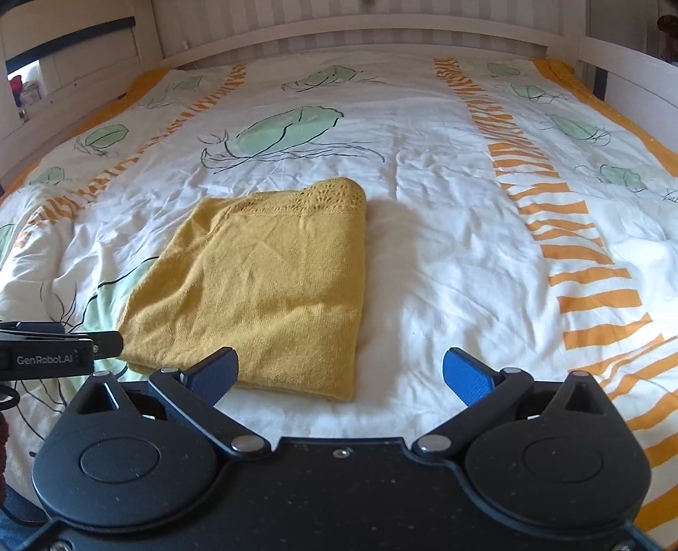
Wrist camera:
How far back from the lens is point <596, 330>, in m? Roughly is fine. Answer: 0.19 m
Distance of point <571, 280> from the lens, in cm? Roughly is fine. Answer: 22 cm
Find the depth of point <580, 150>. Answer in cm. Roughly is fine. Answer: 40 cm
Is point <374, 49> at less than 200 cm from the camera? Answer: yes
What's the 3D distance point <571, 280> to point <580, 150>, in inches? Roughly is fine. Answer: 14 in
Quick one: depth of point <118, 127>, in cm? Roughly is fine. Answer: 70 cm
